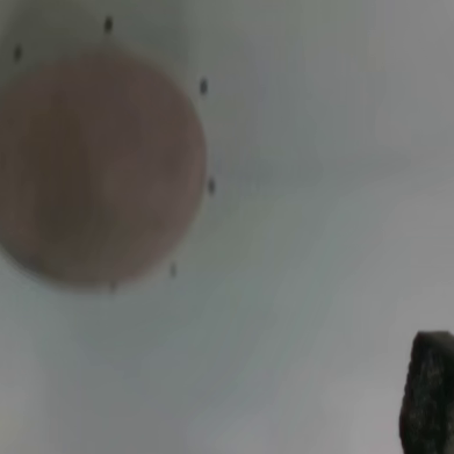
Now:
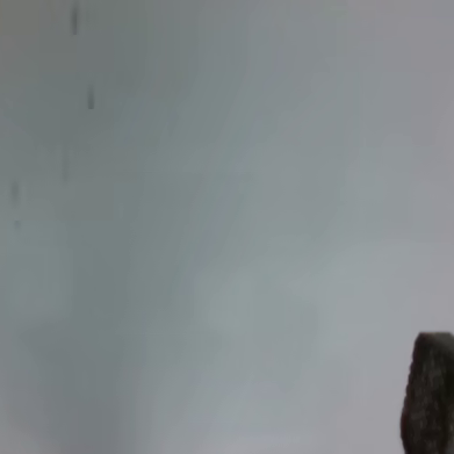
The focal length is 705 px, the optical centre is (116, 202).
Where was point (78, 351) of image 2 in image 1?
[173, 425]
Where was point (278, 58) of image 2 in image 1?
[428, 94]
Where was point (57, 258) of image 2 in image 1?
[159, 309]
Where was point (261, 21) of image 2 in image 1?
[412, 52]
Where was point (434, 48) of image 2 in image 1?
out of view
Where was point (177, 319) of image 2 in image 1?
[293, 393]
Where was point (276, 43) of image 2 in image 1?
[427, 77]
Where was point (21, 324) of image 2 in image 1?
[110, 388]
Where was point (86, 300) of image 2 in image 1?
[188, 362]
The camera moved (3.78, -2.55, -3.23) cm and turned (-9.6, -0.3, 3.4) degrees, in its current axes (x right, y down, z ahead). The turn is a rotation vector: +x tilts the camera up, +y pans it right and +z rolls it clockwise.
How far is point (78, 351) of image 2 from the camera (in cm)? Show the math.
Match in image 1: (173, 425)
Lens distortion: small
With the camera's turn undone = (173, 425) rotated by (9.6, 0.3, -3.4) degrees = (184, 297)
Parallax in x = 184 − 78 = 106 px
Pixels from centre = 184 − 116 = 68 px
Depth = (focal length × move right − pixels from centre × move ahead) ÷ parallax = (705 × 3.78 − 68 × (-3.23)) ÷ 106 = (2664.9 − (-219.64)) ÷ 106 = 2884.54 ÷ 106 = 27.2 cm
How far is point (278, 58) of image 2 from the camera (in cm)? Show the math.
Match in image 1: (428, 94)
Lens distortion: small
With the camera's turn undone = (428, 94) rotated by (9.6, 0.3, -3.4) degrees = (435, -51)
Parallax in x = 435 − 278 = 157 px
Pixels from centre = 435 − 116 = 319 px
Depth = (focal length × move right − pixels from centre × move ahead) ÷ parallax = (705 × 3.78 − 319 × (-3.23)) ÷ 157 = (2664.9 − (-1030.37)) ÷ 157 = 3695.27 ÷ 157 = 23.5 cm
